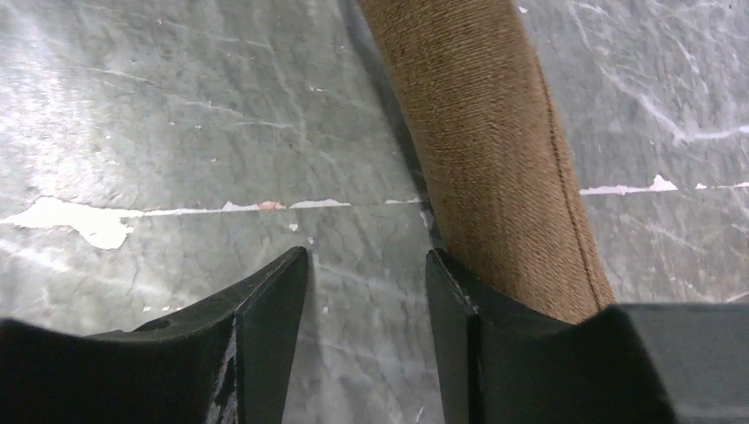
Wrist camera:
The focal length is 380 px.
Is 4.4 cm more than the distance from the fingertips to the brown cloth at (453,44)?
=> No
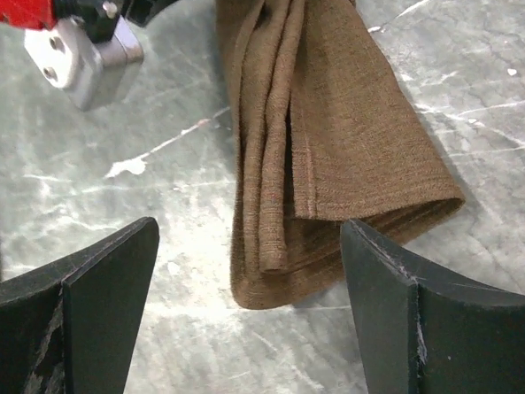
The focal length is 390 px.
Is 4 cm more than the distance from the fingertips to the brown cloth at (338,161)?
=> No
